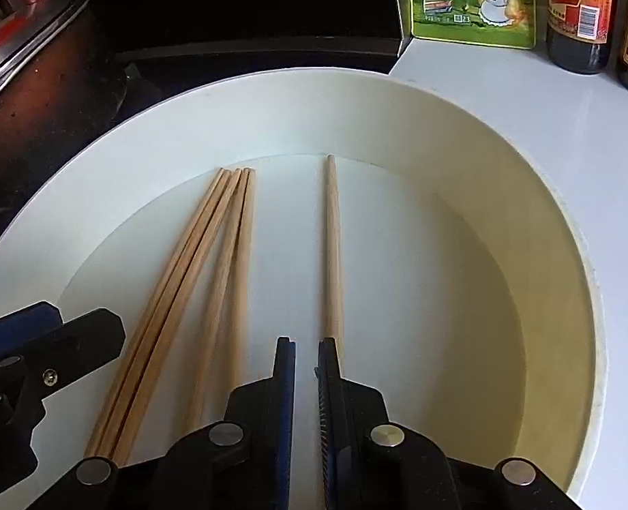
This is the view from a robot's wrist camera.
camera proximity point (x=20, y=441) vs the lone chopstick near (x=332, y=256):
point (x=20, y=441)
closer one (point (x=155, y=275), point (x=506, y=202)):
point (x=506, y=202)
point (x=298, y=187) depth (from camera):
9.5 inches
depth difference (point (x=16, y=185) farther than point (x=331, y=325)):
2.2 inches
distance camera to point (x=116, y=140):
9.2 inches
